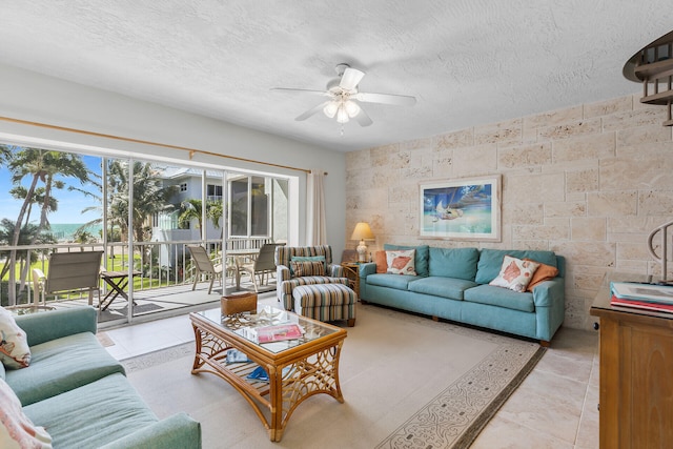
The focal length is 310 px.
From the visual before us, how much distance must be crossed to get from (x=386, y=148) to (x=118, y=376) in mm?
4613

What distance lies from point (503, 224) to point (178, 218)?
4.38m

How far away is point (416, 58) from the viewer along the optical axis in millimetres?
2488

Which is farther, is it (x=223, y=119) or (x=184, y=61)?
(x=223, y=119)

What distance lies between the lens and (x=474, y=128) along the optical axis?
4227mm

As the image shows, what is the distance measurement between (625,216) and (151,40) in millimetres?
4582

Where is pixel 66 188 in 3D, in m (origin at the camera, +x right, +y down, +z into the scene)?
(-3.12, -0.41, 3.58)

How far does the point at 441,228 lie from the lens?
455cm

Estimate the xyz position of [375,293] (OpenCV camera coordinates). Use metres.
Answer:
(0.55, 0.97, 4.32)

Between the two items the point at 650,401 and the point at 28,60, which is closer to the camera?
the point at 650,401

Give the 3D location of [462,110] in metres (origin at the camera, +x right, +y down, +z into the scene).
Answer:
(1.48, -1.34, 3.64)

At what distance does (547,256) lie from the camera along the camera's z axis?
3.48 meters

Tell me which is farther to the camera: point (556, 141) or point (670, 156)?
point (556, 141)

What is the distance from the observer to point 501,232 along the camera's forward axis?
4020mm

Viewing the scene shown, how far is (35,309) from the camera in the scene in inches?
130

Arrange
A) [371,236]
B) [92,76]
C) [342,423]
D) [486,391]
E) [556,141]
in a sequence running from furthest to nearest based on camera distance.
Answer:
[371,236]
[556,141]
[92,76]
[486,391]
[342,423]

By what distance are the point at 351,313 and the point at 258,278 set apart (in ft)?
8.39

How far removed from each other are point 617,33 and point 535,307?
230 cm

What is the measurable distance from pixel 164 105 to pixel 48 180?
1.51m

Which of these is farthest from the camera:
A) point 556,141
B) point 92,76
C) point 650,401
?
point 556,141

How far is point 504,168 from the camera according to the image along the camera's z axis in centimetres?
398

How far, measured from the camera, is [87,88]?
3.06 m

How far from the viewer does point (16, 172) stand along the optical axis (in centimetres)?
325
